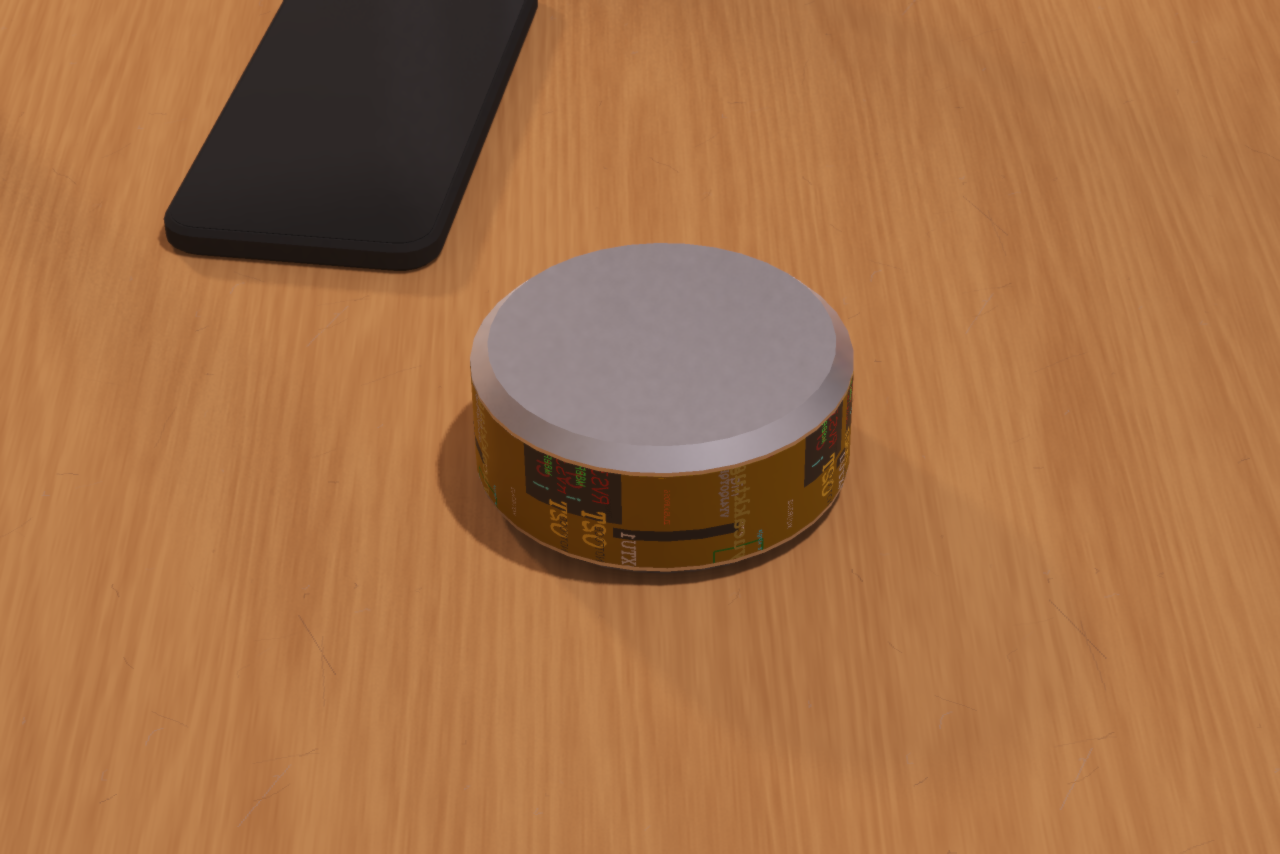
The spot at pixel [329, 51] — depth? Round it. ~74 cm
what depth is the can located at [662, 407] at
Round it. ~56 cm
What's the depth of the spot at pixel [345, 662] in this frame? Round it. ~55 cm
How far off is the spot at pixel [663, 536] from whoever took this picture? Round it. ~56 cm
What depth would a depth sensor at the camera report for the spot at pixel [368, 163]? Round it. ~69 cm
Depth reading at the spot at pixel [830, 324]? Round it. ~58 cm
Report the depth value at the spot at pixel [509, 336]. Round it. ~58 cm
How far back from the lens is the spot at pixel [692, 569]? Round it. ~57 cm
